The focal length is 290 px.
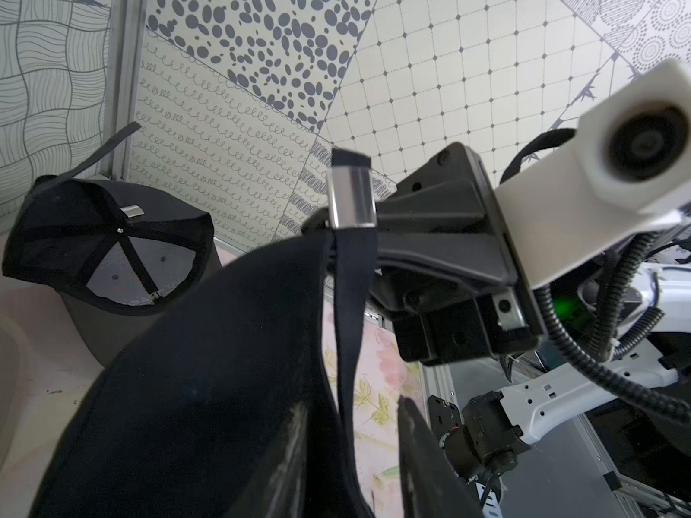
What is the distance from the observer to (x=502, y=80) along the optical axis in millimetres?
463

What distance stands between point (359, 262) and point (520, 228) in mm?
88

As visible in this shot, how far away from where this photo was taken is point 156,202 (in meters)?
0.41

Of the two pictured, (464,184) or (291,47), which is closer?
(464,184)

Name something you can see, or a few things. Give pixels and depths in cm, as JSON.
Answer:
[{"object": "strap", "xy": [350, 314], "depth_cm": 9.4}]

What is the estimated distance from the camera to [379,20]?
442 mm

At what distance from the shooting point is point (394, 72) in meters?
0.48

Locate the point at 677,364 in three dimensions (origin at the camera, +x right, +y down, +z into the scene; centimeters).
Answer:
(38.3, 11.4, 32.6)

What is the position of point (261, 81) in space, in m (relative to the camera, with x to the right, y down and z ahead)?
(-0.146, -0.291, 0.508)

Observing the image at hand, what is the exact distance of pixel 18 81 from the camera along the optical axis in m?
0.38

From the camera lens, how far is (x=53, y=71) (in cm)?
41.3

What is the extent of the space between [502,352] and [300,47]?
0.52 meters

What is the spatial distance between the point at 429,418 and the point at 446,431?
3.4 centimetres

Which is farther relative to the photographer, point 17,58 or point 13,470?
point 17,58

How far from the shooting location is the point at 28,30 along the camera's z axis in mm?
360

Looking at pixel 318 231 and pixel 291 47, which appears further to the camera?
pixel 291 47

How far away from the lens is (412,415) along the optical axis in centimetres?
8.4

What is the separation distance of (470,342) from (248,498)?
0.369ft
